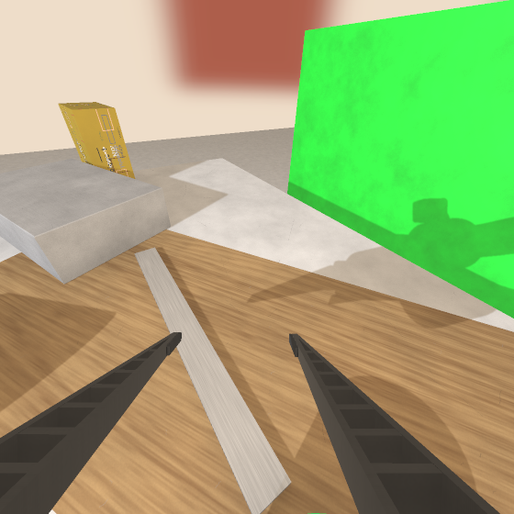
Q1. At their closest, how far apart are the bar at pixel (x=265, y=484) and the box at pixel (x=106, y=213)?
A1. 1.8 centimeters

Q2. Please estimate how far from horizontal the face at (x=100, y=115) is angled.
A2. 90°

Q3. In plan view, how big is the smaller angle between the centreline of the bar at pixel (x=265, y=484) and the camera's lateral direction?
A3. 56°

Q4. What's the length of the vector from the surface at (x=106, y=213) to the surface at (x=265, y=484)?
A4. 26.6 centimeters

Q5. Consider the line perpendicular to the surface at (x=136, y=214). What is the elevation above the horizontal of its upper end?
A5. 0°

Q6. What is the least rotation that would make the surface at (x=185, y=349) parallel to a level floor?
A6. 0°

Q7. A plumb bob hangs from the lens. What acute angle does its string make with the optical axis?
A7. 52°

